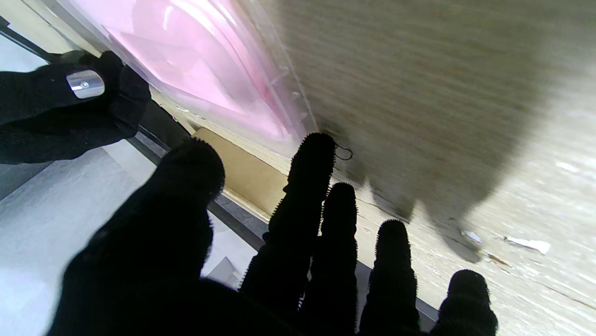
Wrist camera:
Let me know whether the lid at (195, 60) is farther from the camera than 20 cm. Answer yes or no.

No

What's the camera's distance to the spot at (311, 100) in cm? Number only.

10.6

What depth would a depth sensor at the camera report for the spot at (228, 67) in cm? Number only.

11.9

